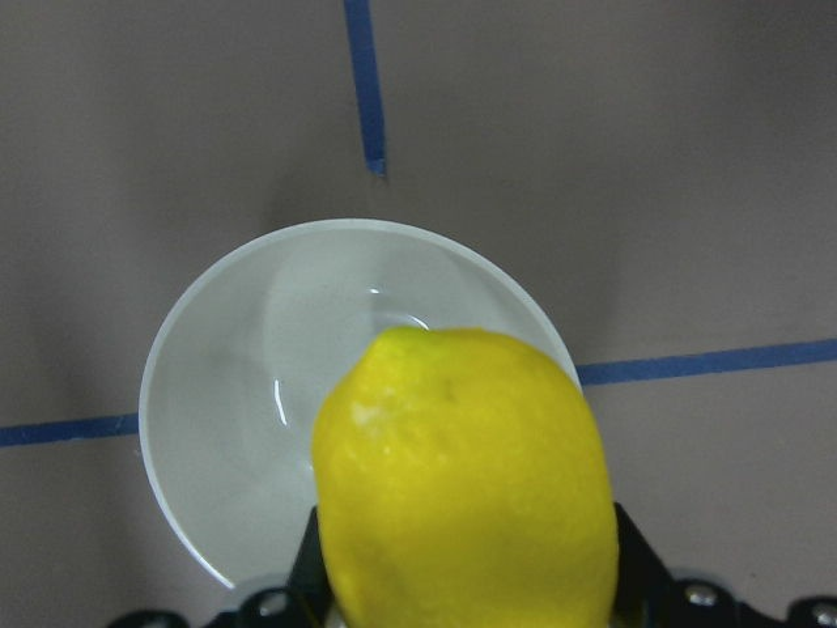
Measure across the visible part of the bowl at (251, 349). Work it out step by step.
Actual size ≈ 13.9 cm
Opposite edges: (152, 486), (488, 261)
Size in pixels = √((488 − 152)² + (486 − 261)²) = 404 px
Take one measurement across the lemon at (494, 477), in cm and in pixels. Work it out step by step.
Actual size ≈ 6.2 cm
Opposite edges: (315, 477), (607, 477)
Size in pixels = 607 − 315 = 292 px
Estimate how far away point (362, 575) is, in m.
0.118
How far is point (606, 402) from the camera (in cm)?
27.2
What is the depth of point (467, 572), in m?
0.114
